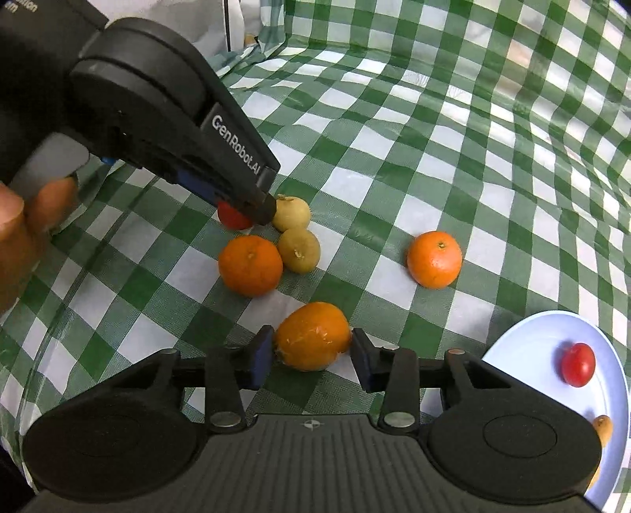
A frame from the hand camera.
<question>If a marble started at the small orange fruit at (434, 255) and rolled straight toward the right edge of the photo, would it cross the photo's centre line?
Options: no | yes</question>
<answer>no</answer>
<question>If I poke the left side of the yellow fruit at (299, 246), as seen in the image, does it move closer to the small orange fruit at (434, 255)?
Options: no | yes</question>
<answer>yes</answer>
